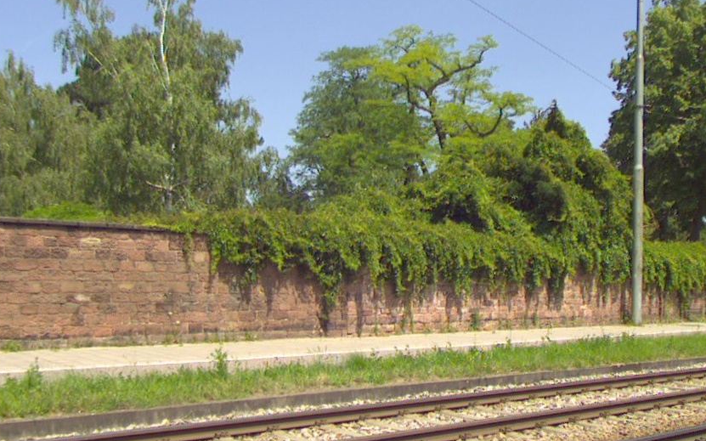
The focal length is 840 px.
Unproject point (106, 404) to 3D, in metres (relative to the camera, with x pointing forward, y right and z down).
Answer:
(8.48, -2.53, 1.82)

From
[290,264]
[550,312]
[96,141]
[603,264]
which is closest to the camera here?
[290,264]

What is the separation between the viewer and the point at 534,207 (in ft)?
81.8

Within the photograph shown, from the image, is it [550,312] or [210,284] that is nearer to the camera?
[210,284]

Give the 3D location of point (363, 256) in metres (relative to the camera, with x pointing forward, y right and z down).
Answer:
(18.27, 0.22, 0.76)

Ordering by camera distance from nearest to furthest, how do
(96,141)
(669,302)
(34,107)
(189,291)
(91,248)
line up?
(91,248) < (189,291) < (669,302) < (96,141) < (34,107)

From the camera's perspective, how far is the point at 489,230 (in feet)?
73.3

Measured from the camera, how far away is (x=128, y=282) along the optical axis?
1496cm

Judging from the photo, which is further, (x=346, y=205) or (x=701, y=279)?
(x=701, y=279)

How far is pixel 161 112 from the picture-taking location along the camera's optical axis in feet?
107

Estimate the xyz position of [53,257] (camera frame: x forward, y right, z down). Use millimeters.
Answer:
(14069, -5043, 611)

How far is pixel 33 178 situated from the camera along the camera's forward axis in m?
40.5

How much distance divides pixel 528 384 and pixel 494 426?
413 cm

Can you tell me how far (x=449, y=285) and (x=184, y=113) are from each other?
14238 mm

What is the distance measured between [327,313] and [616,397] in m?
7.42

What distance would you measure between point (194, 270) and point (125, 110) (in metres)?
16.6

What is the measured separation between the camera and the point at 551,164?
24475 mm

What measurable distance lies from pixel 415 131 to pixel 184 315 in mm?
28268

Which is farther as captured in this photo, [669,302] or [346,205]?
[669,302]

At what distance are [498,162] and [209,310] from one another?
40.0 feet

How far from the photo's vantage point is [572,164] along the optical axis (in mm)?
25391

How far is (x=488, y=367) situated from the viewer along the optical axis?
1270 cm

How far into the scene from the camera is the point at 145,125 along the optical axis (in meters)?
32.5
